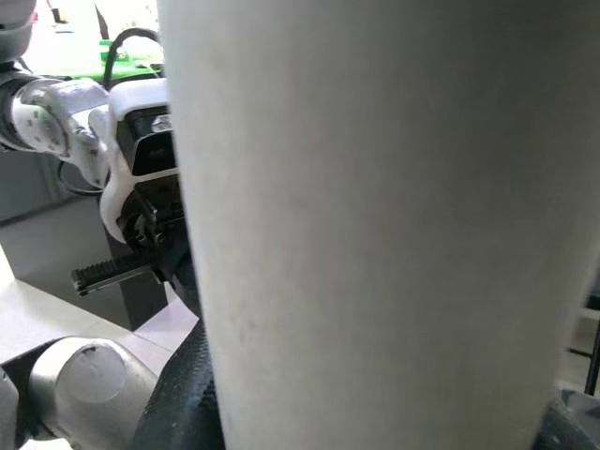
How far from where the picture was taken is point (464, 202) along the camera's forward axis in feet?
0.15

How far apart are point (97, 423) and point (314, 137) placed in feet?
1.19

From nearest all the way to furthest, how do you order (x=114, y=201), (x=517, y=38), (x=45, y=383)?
(x=517, y=38), (x=114, y=201), (x=45, y=383)

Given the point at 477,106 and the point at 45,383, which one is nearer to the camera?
the point at 477,106

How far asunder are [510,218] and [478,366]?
22 millimetres

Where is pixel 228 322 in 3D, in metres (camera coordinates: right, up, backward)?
(-0.012, -0.016, -0.061)

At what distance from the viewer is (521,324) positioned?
54 mm

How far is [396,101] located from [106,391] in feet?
1.20

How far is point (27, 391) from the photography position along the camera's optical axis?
0.30m

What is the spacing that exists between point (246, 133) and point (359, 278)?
0.02 metres

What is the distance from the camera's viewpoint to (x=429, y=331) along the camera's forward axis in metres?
0.05

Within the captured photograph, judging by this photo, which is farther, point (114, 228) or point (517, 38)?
point (114, 228)

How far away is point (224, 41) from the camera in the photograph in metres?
0.05

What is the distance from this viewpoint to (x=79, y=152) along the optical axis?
0.26 metres

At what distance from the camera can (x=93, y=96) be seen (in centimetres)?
26.8

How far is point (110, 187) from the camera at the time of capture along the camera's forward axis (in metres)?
0.20

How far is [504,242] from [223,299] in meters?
0.04

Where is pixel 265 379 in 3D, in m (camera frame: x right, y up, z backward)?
(-0.006, -0.025, -0.060)

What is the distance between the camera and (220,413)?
67 mm

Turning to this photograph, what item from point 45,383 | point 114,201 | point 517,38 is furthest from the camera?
point 45,383

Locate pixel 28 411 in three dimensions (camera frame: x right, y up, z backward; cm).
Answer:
(-21.2, -14.6, -29.5)

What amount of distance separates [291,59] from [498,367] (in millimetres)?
52

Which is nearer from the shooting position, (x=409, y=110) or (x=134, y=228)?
(x=409, y=110)
